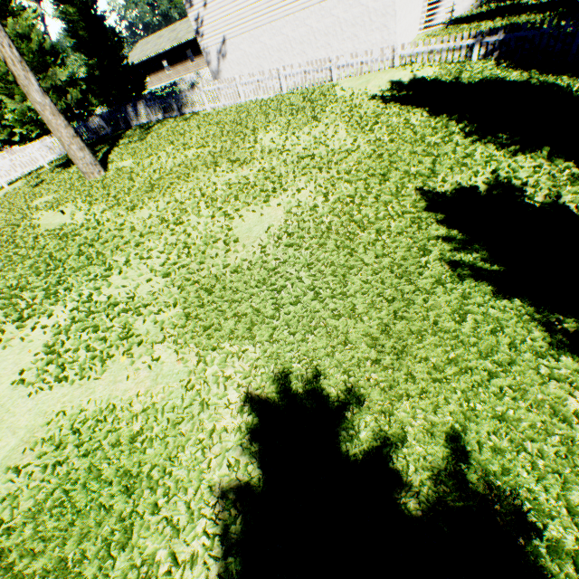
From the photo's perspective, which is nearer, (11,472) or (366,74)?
(11,472)

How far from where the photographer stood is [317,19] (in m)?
13.0

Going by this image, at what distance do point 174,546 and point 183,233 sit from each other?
5.12m

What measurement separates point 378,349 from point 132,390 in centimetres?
308

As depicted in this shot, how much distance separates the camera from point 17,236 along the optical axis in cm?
875

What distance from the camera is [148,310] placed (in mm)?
4496

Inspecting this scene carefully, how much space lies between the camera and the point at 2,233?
951 cm

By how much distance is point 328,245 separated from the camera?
4754mm

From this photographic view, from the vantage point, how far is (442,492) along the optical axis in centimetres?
241

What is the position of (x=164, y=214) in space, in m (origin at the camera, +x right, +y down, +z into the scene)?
(-3.04, -1.81, 7.03)

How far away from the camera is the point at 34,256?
22.9ft

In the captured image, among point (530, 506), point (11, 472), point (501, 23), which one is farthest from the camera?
point (501, 23)

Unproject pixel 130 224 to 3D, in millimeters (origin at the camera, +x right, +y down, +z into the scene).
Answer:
(-3903, -1590, 7117)

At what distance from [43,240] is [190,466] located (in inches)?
314

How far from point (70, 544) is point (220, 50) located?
2004 centimetres

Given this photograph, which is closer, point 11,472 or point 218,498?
point 218,498

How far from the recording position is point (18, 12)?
2228 centimetres

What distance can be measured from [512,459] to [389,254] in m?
2.85

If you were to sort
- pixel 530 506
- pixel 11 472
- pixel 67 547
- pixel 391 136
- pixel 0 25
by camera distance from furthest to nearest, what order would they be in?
1. pixel 0 25
2. pixel 391 136
3. pixel 11 472
4. pixel 67 547
5. pixel 530 506

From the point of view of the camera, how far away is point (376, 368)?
3225mm

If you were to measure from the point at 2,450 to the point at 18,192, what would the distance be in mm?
16889

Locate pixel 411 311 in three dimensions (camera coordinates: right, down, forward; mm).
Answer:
(1530, 279, 3641)

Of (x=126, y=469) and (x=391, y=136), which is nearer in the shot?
(x=126, y=469)
